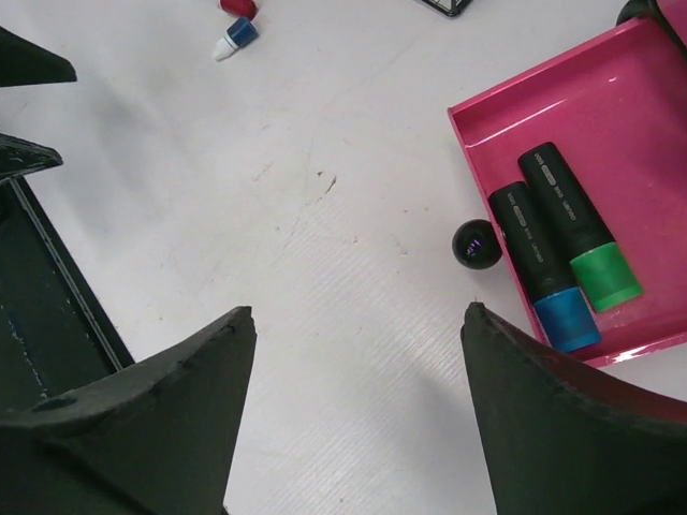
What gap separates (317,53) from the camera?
1.455ft

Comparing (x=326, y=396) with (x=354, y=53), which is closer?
(x=326, y=396)

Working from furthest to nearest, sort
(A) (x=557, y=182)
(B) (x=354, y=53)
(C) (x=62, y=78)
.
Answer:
1. (B) (x=354, y=53)
2. (C) (x=62, y=78)
3. (A) (x=557, y=182)

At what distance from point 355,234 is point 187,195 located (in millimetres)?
175

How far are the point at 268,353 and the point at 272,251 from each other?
86 mm

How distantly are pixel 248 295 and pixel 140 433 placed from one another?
12.92 inches

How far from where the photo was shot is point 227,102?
46.2cm

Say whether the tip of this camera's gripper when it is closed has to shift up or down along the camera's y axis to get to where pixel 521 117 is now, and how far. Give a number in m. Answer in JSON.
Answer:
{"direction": "up", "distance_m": 0.109}

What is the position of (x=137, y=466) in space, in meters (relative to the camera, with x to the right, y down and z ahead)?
(-0.032, 0.032, 0.072)

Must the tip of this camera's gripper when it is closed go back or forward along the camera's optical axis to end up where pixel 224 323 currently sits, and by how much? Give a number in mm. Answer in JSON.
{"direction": "back", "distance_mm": 23}

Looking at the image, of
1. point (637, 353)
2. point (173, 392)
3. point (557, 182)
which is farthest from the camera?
point (557, 182)

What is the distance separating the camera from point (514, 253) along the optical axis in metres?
0.271

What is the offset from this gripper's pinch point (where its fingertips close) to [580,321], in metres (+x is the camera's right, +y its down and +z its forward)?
(0.124, 0.016, 0.096)

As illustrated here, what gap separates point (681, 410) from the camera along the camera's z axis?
0.217ft

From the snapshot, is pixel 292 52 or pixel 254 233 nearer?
pixel 254 233

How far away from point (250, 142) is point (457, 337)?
0.260m

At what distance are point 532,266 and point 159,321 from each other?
1.044 feet

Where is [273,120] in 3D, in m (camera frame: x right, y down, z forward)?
(-0.066, -0.128, 0.439)

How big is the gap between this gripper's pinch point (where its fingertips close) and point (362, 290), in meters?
0.219

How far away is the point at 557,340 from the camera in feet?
0.816

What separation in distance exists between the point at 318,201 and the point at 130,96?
262 mm

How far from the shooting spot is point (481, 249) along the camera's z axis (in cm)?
26.6

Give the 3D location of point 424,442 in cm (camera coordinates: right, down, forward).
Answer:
(5.8, 13.1, 32.4)

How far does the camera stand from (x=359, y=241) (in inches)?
14.97

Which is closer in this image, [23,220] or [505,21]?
[505,21]

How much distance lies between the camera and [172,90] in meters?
0.488

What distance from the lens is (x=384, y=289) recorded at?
363 millimetres
